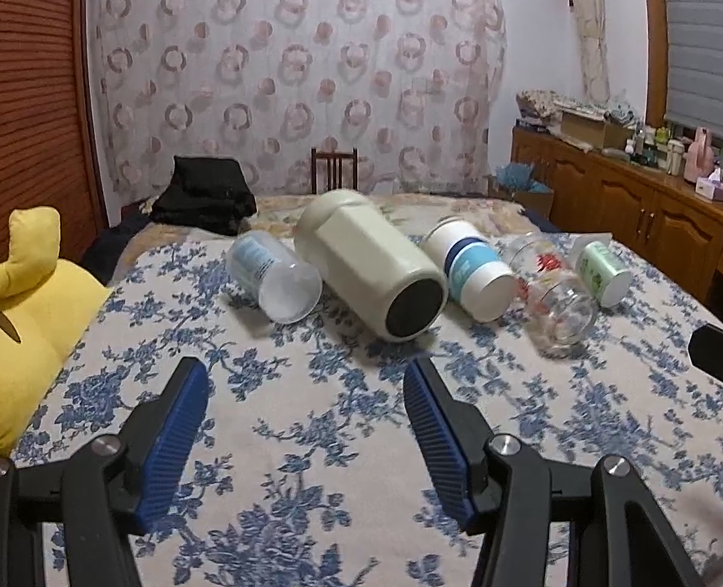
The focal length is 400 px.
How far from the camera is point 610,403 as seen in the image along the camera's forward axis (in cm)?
25.6

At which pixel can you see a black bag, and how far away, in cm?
[207, 195], 117.6 cm

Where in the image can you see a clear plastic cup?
[275,274]

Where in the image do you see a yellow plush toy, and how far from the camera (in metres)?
[4, 345], 0.388 metres

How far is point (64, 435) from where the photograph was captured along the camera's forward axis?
0.197m

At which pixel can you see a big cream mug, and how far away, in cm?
(373, 273), 29.2 cm

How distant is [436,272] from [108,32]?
7.359ft

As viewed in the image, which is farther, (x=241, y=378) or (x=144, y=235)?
(x=144, y=235)

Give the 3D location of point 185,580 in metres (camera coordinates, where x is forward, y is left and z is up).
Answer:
(0.140, 0.076, -0.138)

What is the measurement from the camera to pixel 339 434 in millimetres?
235

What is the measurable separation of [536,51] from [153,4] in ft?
7.173

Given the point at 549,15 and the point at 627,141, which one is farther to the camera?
the point at 549,15

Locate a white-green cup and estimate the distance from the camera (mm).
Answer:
(602,270), 360 mm

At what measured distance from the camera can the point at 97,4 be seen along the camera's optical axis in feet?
4.473

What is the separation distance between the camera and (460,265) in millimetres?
343

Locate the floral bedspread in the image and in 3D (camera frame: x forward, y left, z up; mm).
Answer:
(298, 456), at (218, 34, -95)

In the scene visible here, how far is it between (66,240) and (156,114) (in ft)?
4.003

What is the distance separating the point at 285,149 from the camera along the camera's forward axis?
2.007 metres

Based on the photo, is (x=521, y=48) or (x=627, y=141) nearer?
(x=627, y=141)

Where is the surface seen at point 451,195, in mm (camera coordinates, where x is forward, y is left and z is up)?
(2177, -512, 542)

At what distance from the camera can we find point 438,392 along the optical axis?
0.102 meters

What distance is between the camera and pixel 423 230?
1256 millimetres

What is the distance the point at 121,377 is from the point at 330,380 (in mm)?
155
